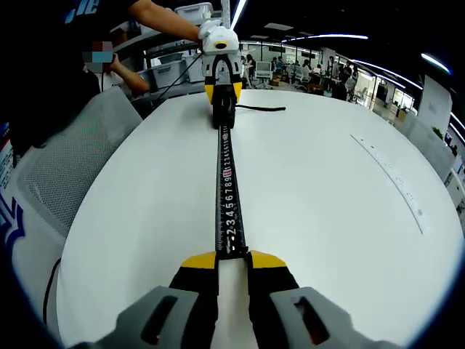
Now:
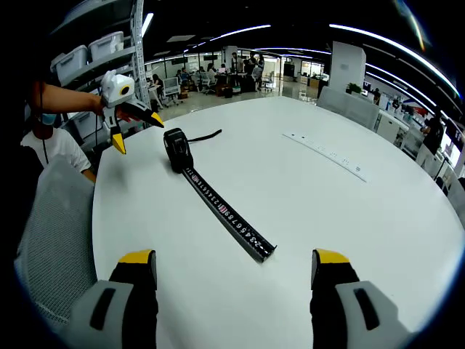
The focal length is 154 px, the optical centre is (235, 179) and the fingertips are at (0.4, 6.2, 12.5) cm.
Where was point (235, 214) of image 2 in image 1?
[234, 184]
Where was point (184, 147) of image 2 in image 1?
[227, 102]
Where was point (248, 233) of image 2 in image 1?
[232, 211]
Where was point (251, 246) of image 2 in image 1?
[220, 230]
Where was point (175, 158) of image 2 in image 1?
[216, 111]
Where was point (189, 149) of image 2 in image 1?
[233, 106]
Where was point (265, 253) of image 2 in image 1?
[231, 248]
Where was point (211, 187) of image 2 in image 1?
[232, 148]
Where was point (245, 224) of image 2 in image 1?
[236, 200]
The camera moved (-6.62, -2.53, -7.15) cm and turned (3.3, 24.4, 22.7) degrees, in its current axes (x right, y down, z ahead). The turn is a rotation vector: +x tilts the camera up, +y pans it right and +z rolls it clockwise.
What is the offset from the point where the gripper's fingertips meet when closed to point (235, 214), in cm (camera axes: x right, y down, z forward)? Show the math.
Match in image 1: (234, 184)
Lens distortion: small
With the camera's turn undone = (234, 184) rotated by (-3.3, -24.4, -22.7) degrees = (170, 208)
Disparity in x = 170 - 235 = -65 px
Pixels from centre = 170 - 235 = -65 px
Depth = (focal length · move right - pixels from centre · move ahead) / disparity = (154 · (-6.62) - (-65) · (-7.15)) / (-65) = (-1019.48 - 464.75) / (-65) = -1484.23 / (-65) = 22.8 cm
Right of the camera ≈ 0.1 cm
Down from the camera ≈ 5.3 cm
Offset = (right, down, depth) - fingertips = (0.1, 5.3, 22.8) - (0.4, 6.2, 12.5) = (-0.3, -0.9, 10.3) cm
Would closing now pinch that exact spot? no
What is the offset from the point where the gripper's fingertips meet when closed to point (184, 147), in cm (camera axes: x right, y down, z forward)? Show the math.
Match in image 1: (227, 102)
Lens distortion: small
With the camera's turn undone = (227, 102) rotated by (-3.3, -24.4, -22.7) degrees = (125, 125)
Disparity in x = 125 - 184 = -59 px
Pixels from centre = 125 - 235 = -110 px
Depth = (focal length · move right - pixels from centre · move ahead) / disparity = (154 · (-6.62) - (-110) · (-7.15)) / (-59) = (-1019.48 - 786.5) / (-59) = -1805.98 / (-59) = 30.6 cm
Right of the camera ≈ -10.7 cm
Down from the camera ≈ -6.7 cm
Offset = (right, down, depth) - fingertips = (-10.7, -6.7, 30.6) - (0.4, 6.2, 12.5) = (-11.1, -12.9, 18.1) cm
Would closing now pinch that exact spot? no
